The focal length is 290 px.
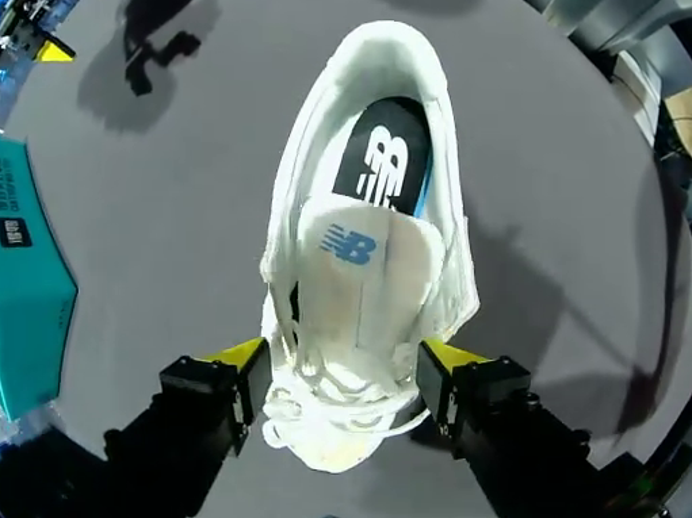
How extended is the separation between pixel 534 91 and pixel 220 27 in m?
0.321

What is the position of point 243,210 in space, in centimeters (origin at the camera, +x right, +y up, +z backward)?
(-8.2, 3.8, -21.5)

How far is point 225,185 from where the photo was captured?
21.5 centimetres

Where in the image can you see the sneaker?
[367,116]

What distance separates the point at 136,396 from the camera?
0.788 feet

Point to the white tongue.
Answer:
(355, 271)

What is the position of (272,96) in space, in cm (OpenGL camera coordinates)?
(-6.3, 13.4, -20.6)

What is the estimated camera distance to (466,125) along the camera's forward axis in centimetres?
19.9

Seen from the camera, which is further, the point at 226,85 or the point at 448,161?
the point at 226,85

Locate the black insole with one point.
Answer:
(389, 158)

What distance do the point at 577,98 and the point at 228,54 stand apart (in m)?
0.356

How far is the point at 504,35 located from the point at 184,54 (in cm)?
33.0

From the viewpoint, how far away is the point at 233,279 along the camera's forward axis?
0.220 meters

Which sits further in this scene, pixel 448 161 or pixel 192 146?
pixel 192 146

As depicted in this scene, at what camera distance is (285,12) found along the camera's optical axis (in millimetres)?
198

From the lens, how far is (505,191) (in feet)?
0.662

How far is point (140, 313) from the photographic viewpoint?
0.230 meters

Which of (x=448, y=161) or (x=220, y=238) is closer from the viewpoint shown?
(x=448, y=161)

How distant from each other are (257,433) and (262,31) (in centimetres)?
38.6

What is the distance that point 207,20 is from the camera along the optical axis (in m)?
0.202
